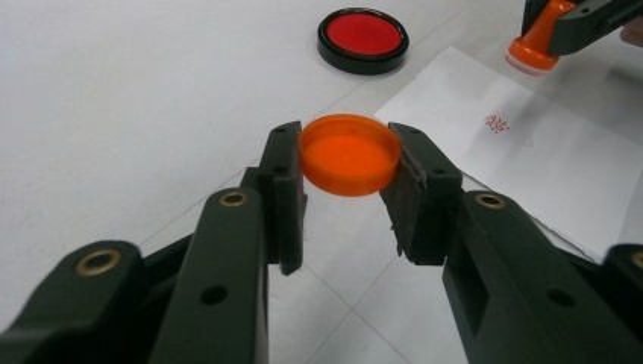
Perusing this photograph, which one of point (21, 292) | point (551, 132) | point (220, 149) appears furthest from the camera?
point (551, 132)

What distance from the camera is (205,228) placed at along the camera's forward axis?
6.3 centimetres

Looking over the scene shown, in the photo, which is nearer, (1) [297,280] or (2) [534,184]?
(1) [297,280]

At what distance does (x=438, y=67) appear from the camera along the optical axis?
0.820 ft

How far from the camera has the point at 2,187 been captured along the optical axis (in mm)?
167

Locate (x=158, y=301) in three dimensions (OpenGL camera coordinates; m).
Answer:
(-0.029, -0.021, -0.058)

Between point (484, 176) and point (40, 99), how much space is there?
10.86 inches

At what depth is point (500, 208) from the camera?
0.221ft

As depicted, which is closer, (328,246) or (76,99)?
(328,246)

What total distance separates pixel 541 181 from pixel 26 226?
27.5 cm

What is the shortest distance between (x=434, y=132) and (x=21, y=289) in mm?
227

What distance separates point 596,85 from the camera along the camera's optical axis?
25.2 centimetres

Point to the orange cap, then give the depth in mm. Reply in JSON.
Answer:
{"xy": [349, 154], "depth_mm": 83}

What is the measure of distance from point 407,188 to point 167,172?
0.145m

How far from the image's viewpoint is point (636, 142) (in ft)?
0.722

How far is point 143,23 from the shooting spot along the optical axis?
10.08 inches

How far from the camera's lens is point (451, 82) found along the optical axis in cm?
24.1

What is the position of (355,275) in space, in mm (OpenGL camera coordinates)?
(16, -44, -156)
